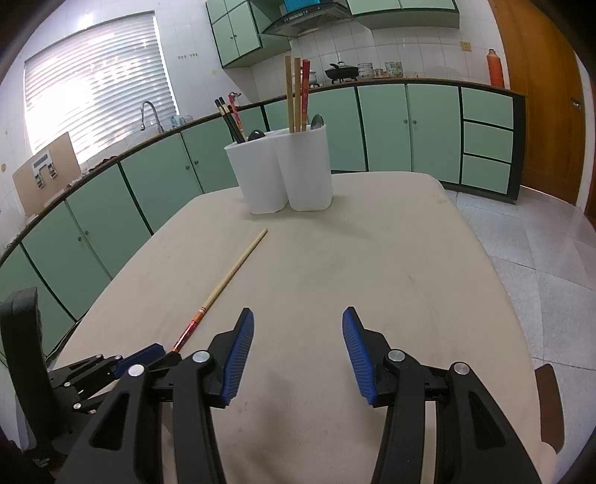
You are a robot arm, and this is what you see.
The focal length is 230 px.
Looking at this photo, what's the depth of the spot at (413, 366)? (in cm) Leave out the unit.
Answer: 6.8
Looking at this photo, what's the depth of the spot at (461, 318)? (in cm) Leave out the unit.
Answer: 14.2
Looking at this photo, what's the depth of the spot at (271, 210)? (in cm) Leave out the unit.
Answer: 35.5
